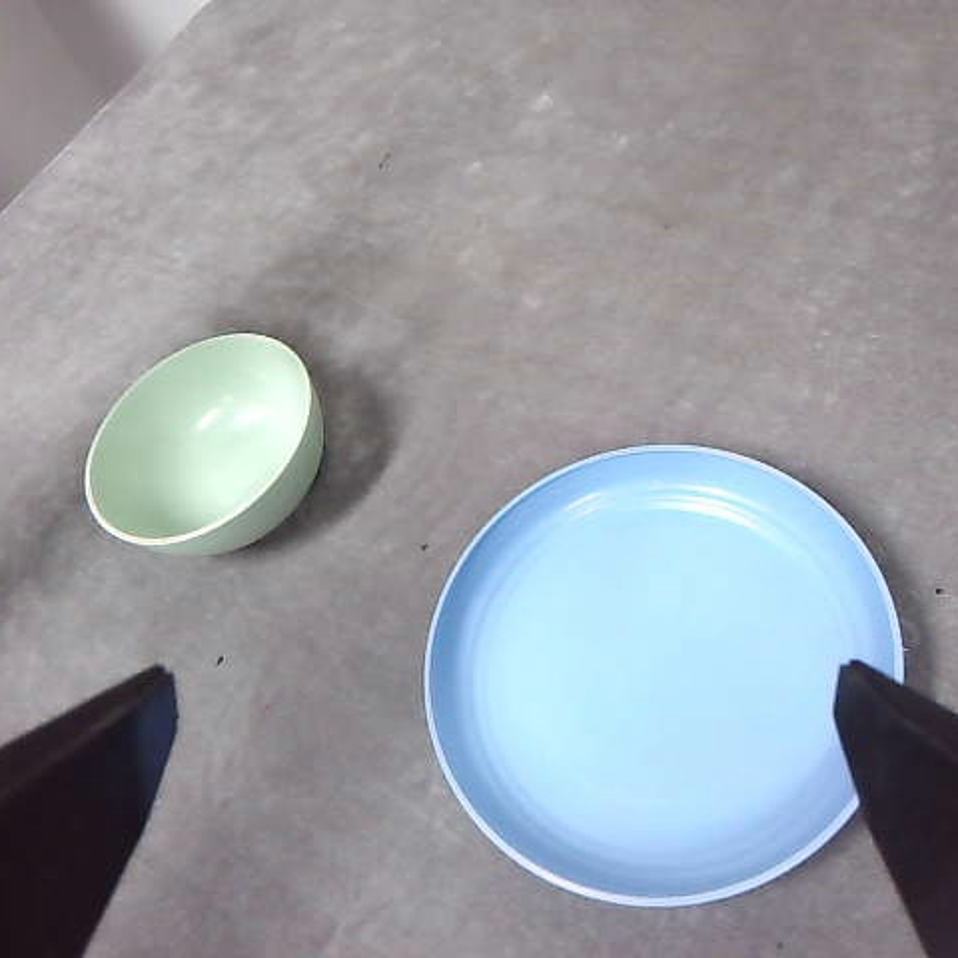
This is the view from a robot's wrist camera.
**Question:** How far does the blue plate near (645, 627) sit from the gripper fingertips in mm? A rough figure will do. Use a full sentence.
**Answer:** The straight-line distance between the gripper tips and the blue plate is 295 mm.

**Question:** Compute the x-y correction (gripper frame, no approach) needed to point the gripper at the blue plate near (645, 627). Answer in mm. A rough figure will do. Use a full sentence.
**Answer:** The gripper should go 64 mm to the right and 140 mm down.

